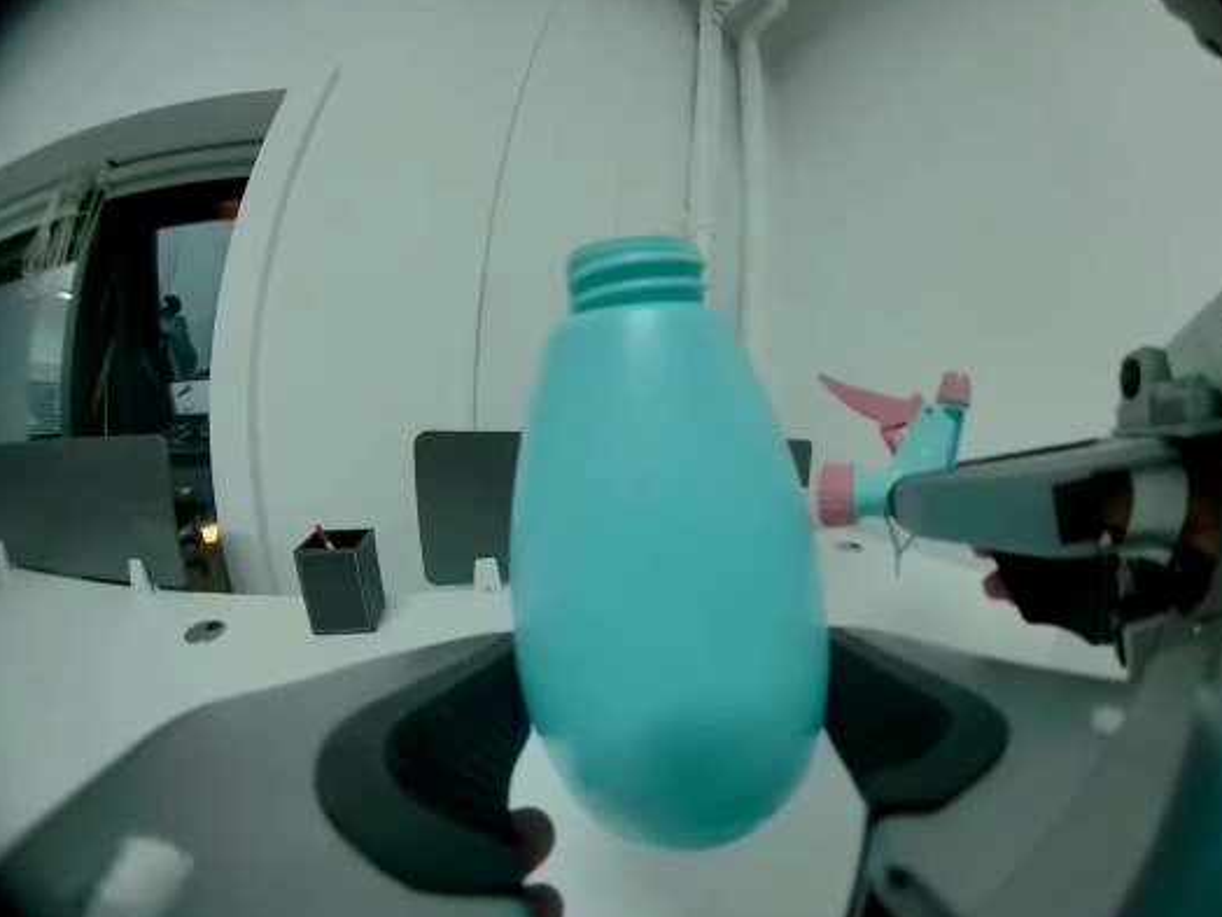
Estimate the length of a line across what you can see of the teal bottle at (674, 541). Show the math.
Actual size ≈ 5.7 cm
Opposite edges: (511, 563), (807, 524)
Size in pixels = √((807 - 511)² + (563 - 524)²) = 299 px
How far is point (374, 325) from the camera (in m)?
0.534
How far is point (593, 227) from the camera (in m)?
0.742
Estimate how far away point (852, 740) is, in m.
0.061
